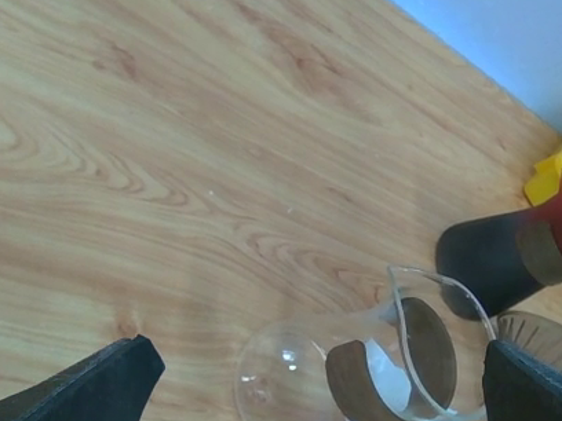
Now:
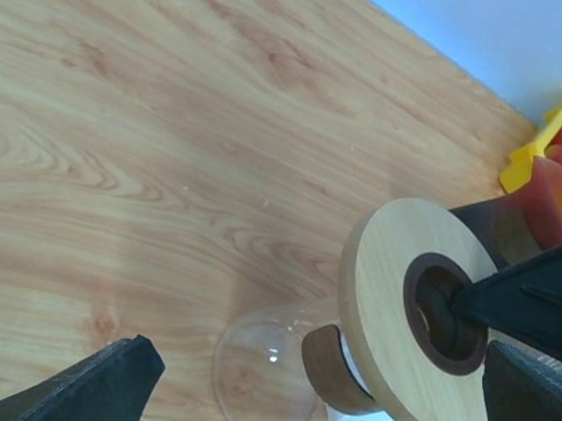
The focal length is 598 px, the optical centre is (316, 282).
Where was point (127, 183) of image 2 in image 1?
[153, 187]
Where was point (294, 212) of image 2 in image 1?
[317, 219]
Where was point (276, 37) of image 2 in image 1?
[304, 43]
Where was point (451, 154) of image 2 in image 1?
[476, 164]
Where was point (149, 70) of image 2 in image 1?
[178, 74]
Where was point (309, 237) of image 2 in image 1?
[332, 244]
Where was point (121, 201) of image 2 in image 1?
[147, 205]
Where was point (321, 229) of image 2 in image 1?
[344, 236]
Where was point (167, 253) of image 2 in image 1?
[191, 258]
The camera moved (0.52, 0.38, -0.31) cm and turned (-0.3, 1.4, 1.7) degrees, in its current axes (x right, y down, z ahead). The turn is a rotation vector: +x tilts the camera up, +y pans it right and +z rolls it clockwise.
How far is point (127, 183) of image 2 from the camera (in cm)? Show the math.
Same point in image 1: (153, 187)
Lens distortion: small
Corrected for the turn = (153, 187) rotated by (0.3, -1.4, -1.7) degrees = (134, 188)
Disparity in x = 134 − 127 = 7 px, too small to triangulate
Depth by eye ≈ 36.3 cm
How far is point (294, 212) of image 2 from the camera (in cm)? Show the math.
Same point in image 1: (317, 219)
Lens distortion: small
Corrected for the turn = (317, 219) rotated by (0.3, -1.4, -1.7) degrees = (300, 216)
Disparity in x = 300 − 294 = 6 px, too small to triangulate
Depth by eye ≈ 44.9 cm
